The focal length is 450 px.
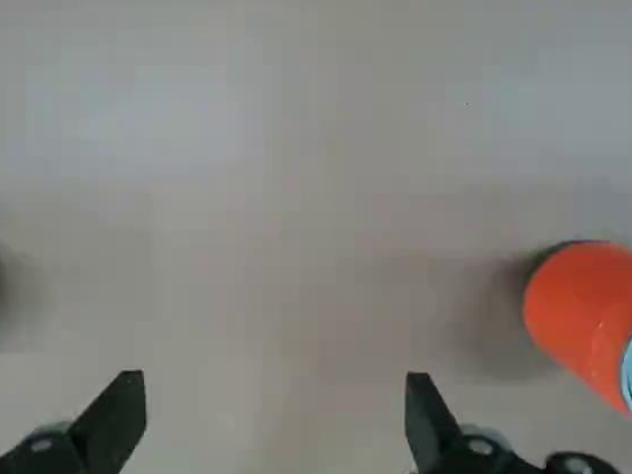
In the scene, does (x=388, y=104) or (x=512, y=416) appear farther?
(x=512, y=416)

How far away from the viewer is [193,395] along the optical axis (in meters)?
0.669

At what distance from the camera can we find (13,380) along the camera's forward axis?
661 millimetres

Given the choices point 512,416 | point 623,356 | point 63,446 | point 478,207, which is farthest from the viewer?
point 512,416

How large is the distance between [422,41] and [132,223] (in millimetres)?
469

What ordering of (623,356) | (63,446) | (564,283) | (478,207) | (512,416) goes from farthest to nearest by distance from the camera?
(512,416), (478,207), (564,283), (623,356), (63,446)

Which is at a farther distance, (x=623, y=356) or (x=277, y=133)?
(x=277, y=133)

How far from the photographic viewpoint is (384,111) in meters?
0.600

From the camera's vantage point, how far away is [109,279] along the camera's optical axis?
2.086 feet

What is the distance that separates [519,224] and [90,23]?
64.5cm

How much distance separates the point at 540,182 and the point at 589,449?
0.427 metres

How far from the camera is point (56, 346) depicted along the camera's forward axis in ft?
2.141

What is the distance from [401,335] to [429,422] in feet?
1.839

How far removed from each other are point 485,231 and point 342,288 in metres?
0.216

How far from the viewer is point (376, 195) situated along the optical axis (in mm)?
620

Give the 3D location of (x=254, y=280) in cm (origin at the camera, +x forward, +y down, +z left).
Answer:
(63.9, 6.3, 8.9)

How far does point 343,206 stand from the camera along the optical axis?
0.622 metres

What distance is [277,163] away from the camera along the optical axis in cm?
61.1

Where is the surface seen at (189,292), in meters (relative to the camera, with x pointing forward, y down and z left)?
(0.641, 0.082, 0.185)

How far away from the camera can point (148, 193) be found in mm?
615

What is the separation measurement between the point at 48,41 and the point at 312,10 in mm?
356

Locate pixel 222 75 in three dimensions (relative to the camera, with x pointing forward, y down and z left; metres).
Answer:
(0.589, -0.217, 0.126)

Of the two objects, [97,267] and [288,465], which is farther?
[288,465]
